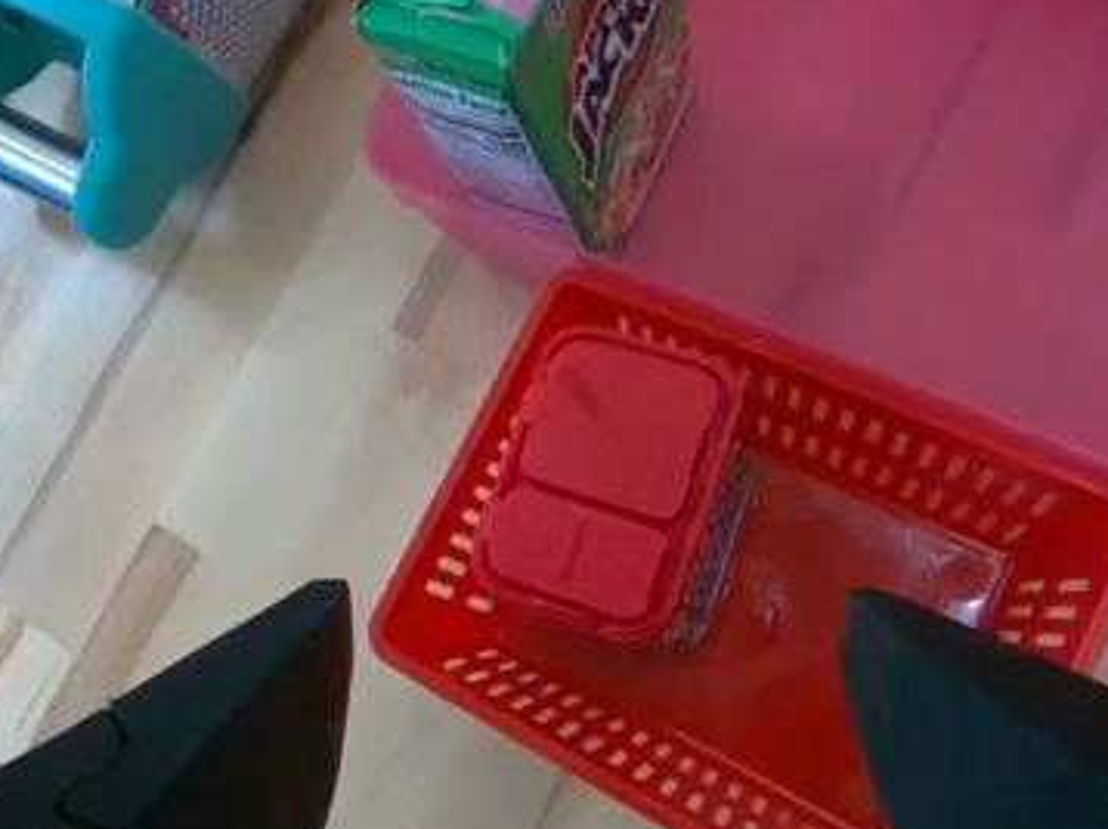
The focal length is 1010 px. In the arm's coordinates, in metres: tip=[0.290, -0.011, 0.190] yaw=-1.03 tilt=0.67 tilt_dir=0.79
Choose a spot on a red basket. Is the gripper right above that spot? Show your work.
Red basket: at (701, 731)
Where the gripper would land: (672, 708)
Offset right in the picture ≈ 0.008 m
Offset up in the picture ≈ -0.007 m
Picture right, in the arm's axes = (cos(yaw), sin(yaw)) = (cos(-1.03), sin(-1.03)) = (0.515, -0.857)
Picture up, in the arm's axes = (-sin(yaw), cos(yaw)) = (0.857, 0.515)
Move = offset right * picture right + offset up * picture up = 0.008 * (0.515, -0.857) + (-0.007) * (0.857, 0.515) = (-0.002, -0.010) m
Goal = tip + move = (0.290, -0.011) + (-0.002, -0.010) = (0.288, -0.021) m
Distance to move = sqrt((-0.002)^2 + (-0.010)^2) = 0.010 m
Lined up (within 0.02 m)? 0.010 < 0.02, so yes
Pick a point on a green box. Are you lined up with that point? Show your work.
Green box: at (521, 4)
Where the gripper would land: (672, 708)
Offset right in the picture ≈ -0.019 m
Offset up in the picture ≈ 0.137 m
Picture right, in the arm's axes = (cos(yaw), sin(yaw)) = (cos(-1.03), sin(-1.03)) = (0.515, -0.857)
Picture up, in the arm's axes = (-sin(yaw), cos(yaw)) = (0.857, 0.515)
Move = offset right * picture right + offset up * picture up = -0.019 * (0.515, -0.857) + 0.137 * (0.857, 0.515) = (0.108, 0.087) m
Goal = tip + move = (0.290, -0.011) + (0.108, 0.087) = (0.398, 0.076) m
Distance to move = sqrt(0.108^2 + 0.087^2) = 0.139 m
Lined up (within 0.02 m)? 0.139 >= 0.02, so no
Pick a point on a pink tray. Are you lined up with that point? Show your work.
Pink tray: at (1078, 165)
Where the gripper would land: (672, 708)
Offset right in the picture ≈ 0.126 m
Offset up in the picture ≈ 0.152 m
Picture right, in the arm's axes = (cos(yaw), sin(yaw)) = (cos(-1.03), sin(-1.03)) = (0.515, -0.857)
Picture up, in the arm's axes = (-sin(yaw), cos(yaw)) = (0.857, 0.515)
Move = offset right * picture right + offset up * picture up = 0.126 * (0.515, -0.857) + 0.152 * (0.857, 0.515) = (0.195, -0.030) m
Goal = tip + move = (0.290, -0.011) + (0.195, -0.030) = (0.485, -0.041) m
Distance to move = sqrt(0.195^2 + (-0.030)^2) = 0.197 m
Lined up (within 0.02 m)? 0.197 >= 0.02, so no
